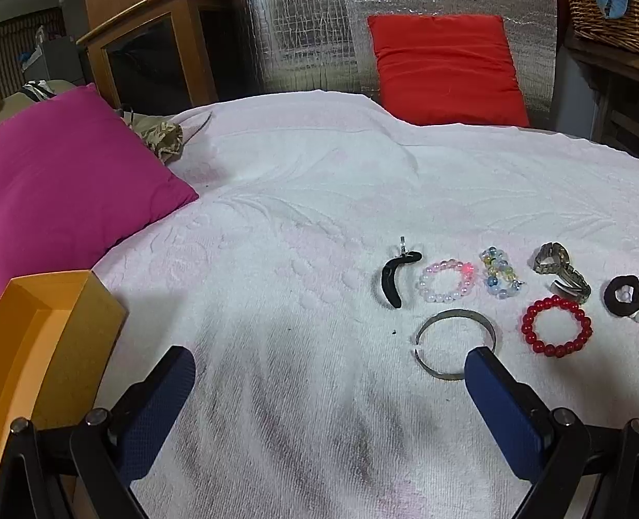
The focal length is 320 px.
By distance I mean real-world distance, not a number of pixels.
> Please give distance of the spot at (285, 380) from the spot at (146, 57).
~960 mm
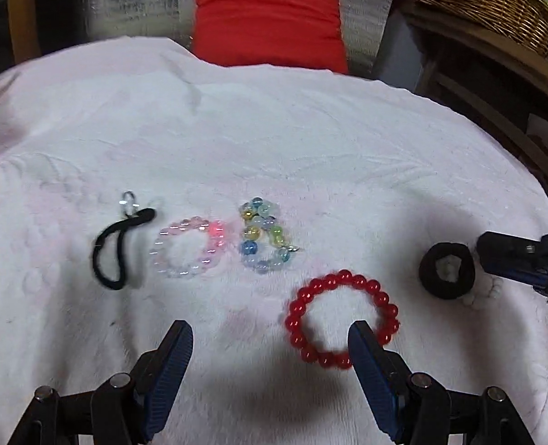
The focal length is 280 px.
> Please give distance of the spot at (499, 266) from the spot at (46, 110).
~590 mm
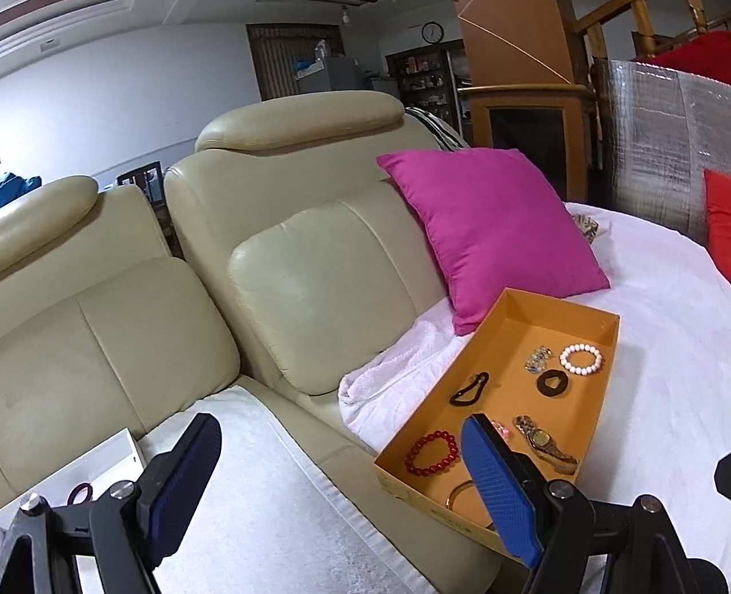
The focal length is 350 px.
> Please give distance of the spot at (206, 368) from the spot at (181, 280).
~170 mm
